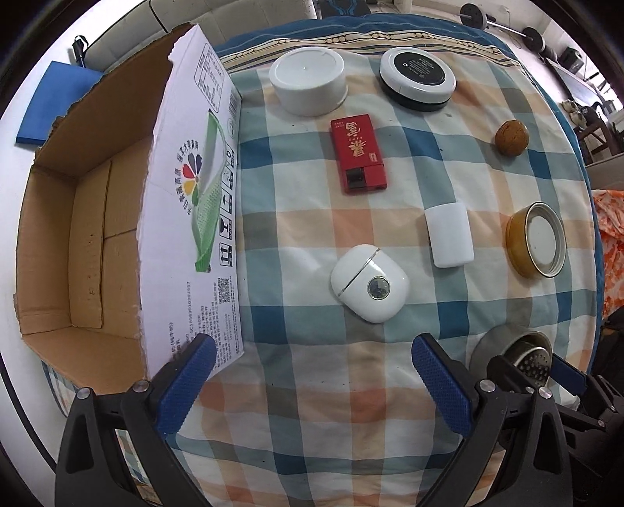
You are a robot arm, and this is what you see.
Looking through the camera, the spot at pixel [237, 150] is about 19.1 cm away.
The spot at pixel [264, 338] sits 17.9 cm from the camera.
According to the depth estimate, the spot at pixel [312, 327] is 17.4 cm from the camera.
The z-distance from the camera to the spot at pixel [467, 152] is 16.1 cm.
